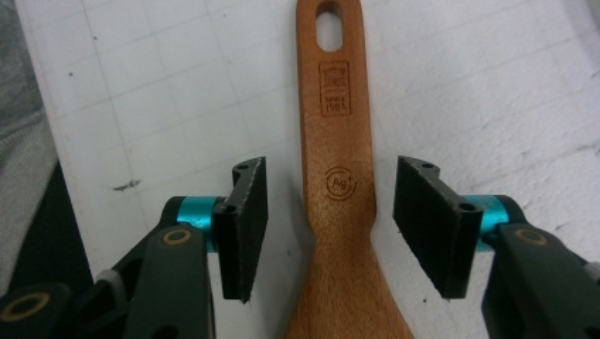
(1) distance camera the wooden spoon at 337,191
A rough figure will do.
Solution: The wooden spoon at 337,191 appears at a camera distance of 11 cm.
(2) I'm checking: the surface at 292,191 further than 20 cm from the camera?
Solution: no
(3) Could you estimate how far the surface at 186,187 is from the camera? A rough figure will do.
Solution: The camera is separated from the surface at 186,187 by 11 cm.
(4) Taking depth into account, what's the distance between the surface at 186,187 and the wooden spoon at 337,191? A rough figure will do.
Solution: The segment joining the surface at 186,187 and the wooden spoon at 337,191 has a length of 5 cm.
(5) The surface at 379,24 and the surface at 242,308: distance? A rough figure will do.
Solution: The straight-line distance between the surface at 379,24 and the surface at 242,308 is 11 cm.
